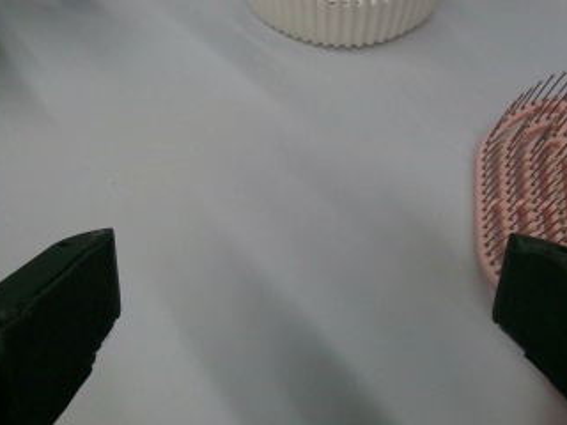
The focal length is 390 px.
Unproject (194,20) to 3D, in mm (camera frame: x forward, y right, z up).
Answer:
(282, -66, 143)

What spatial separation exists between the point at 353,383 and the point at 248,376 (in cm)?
4.1

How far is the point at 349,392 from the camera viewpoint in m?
0.150

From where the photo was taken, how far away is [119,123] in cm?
23.2

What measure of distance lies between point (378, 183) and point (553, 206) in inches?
3.01

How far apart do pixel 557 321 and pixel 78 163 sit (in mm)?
228

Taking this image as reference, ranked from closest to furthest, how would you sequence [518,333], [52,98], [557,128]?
[518,333] → [557,128] → [52,98]

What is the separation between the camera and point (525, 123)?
19.6 centimetres

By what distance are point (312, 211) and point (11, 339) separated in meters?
0.150

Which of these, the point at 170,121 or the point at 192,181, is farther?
the point at 170,121

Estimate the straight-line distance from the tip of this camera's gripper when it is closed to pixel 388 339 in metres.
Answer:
0.076

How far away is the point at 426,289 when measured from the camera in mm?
169

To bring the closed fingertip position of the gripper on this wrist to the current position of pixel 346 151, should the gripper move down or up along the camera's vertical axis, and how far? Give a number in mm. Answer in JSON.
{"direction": "up", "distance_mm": 40}

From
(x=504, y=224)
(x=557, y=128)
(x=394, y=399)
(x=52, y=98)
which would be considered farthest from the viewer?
(x=52, y=98)

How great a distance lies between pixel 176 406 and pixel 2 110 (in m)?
0.224

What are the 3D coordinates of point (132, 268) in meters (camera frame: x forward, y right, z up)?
(0.182, -0.073, -0.027)

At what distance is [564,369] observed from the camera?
0.074 m

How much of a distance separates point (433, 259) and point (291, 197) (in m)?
0.073

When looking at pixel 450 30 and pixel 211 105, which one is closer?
pixel 211 105

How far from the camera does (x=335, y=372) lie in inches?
6.05

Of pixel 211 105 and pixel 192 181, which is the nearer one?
pixel 192 181

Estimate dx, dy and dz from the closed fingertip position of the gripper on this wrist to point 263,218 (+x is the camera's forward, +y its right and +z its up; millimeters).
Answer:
(79, -14, 3)

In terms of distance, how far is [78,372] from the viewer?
71mm

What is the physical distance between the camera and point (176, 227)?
19.2 cm

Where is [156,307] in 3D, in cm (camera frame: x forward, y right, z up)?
(17.1, -5.7, -4.3)

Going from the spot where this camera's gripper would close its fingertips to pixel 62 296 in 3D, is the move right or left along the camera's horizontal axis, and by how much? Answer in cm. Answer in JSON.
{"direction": "left", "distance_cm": 4.3}

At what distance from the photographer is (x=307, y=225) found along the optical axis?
0.617 feet
